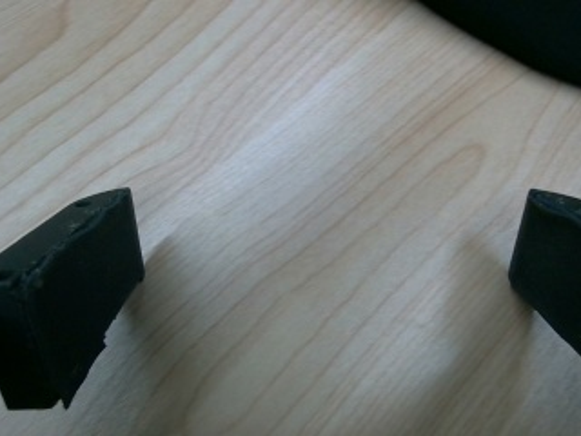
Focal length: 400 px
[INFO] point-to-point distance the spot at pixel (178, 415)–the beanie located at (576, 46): 0.153 meters.
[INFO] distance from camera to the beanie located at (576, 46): 0.119 meters.
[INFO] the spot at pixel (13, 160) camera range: 0.113 meters.
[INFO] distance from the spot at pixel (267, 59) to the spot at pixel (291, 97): 0.017 meters.
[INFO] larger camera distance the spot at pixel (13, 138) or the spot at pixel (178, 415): The spot at pixel (13, 138).
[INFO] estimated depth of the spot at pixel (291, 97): 0.120 meters.
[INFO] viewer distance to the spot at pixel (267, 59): 0.126 meters.
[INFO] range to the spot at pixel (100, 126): 0.117 meters.
